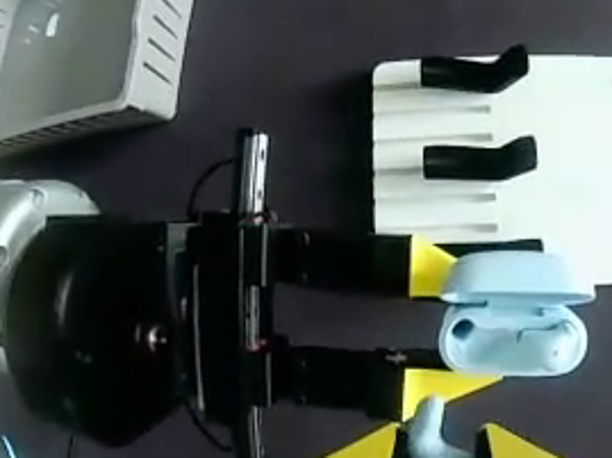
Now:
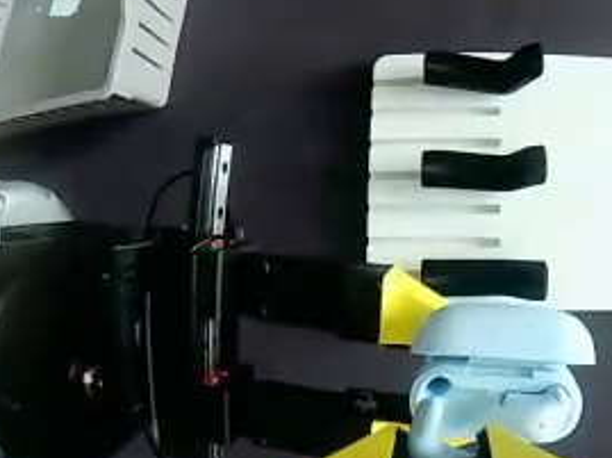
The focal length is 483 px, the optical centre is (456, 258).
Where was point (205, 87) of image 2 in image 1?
[211, 99]
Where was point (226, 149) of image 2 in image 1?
[263, 138]
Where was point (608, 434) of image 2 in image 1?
[608, 401]
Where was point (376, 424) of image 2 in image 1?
[408, 376]
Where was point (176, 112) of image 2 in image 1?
[184, 124]
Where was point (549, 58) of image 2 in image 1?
[533, 58]
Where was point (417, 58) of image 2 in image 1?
[413, 63]
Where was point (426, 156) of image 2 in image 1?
[426, 151]
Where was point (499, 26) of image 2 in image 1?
[485, 31]
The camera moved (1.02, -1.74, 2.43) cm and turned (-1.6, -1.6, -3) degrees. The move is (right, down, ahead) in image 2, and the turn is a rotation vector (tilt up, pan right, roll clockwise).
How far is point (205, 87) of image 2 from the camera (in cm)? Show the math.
Match in image 1: (211, 99)
Lens distortion: too large to triangulate
Depth ≈ 30.1 cm
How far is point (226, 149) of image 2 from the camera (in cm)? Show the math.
Match in image 1: (263, 138)
Lens distortion: too large to triangulate
Depth ≈ 14.2 cm
